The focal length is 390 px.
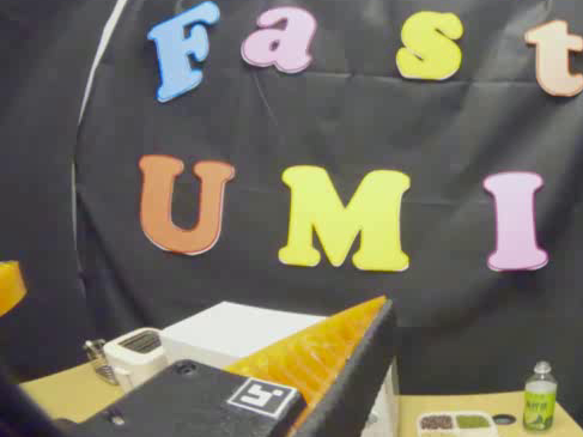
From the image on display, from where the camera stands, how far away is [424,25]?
0.930m

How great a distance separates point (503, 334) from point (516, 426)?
321mm

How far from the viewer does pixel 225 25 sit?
1069 mm

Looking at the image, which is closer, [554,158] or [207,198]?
[554,158]

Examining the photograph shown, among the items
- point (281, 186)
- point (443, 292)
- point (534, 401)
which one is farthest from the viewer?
point (281, 186)

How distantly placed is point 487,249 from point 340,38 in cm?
80.4

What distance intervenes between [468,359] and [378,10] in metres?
1.174

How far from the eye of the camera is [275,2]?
41.34 inches

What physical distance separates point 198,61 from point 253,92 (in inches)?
9.15

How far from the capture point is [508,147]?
33.84 inches

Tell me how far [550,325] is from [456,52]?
0.922 m

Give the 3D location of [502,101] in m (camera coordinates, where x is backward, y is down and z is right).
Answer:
(-0.850, -0.357, 0.548)

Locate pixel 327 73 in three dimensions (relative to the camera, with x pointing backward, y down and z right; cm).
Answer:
(-102.8, -46.2, 8.0)

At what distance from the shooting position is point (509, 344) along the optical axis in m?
0.855

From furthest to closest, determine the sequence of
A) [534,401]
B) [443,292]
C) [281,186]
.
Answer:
[281,186], [443,292], [534,401]

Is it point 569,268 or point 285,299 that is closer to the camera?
point 569,268

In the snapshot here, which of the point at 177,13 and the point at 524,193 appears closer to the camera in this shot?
the point at 524,193

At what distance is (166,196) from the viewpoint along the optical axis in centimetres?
111.4

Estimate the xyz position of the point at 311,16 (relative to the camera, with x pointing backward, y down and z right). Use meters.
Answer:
(-1.028, -0.678, 0.004)

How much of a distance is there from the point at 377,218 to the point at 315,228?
0.573 feet

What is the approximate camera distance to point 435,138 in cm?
94.1

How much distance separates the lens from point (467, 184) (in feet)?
2.959

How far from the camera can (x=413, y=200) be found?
0.957 m
